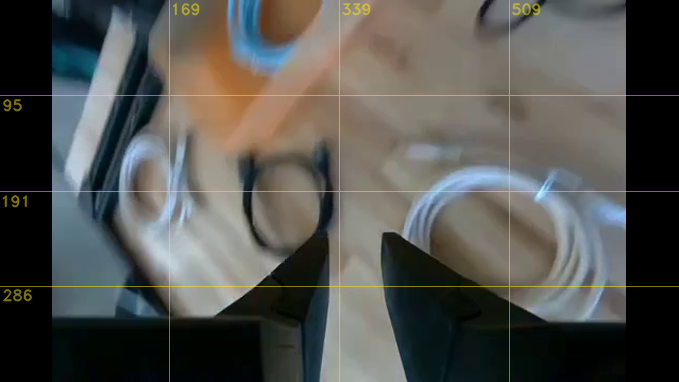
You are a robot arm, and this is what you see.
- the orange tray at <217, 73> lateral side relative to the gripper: Left.
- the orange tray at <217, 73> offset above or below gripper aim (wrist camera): Up by 5.1 centimeters.
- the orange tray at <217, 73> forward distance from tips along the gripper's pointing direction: 37.8 centimeters.
